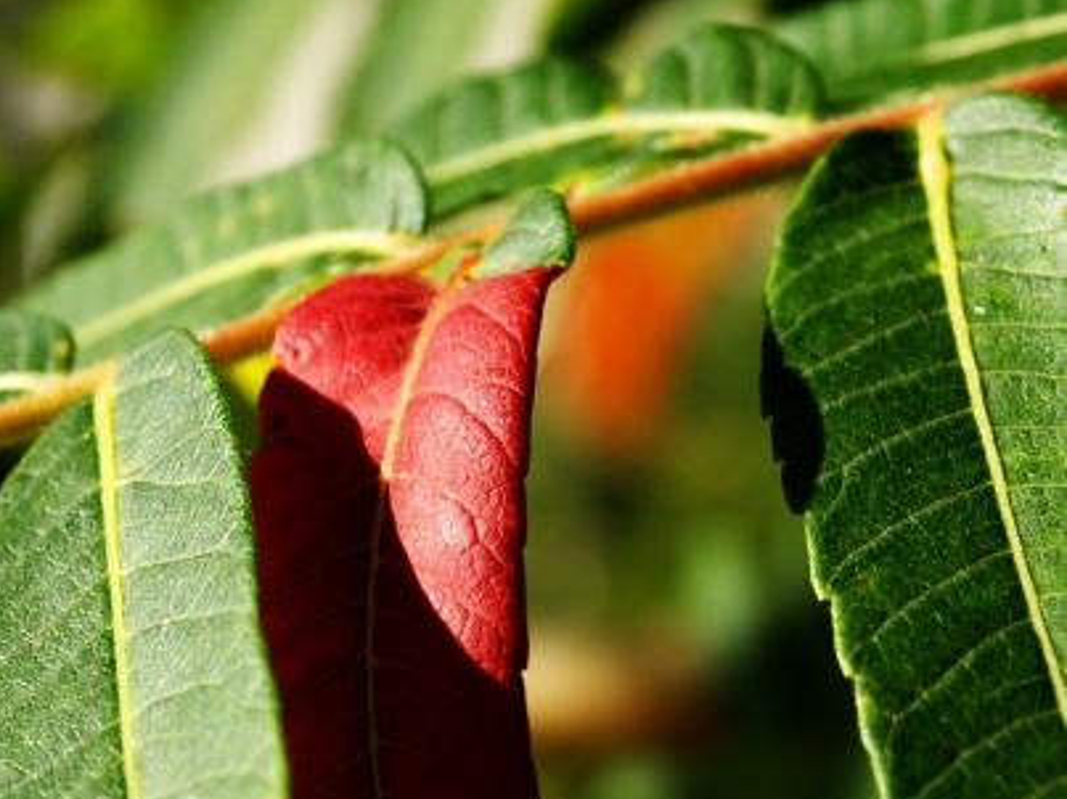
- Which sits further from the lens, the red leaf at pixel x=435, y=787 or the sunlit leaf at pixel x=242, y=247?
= sunlit leaf
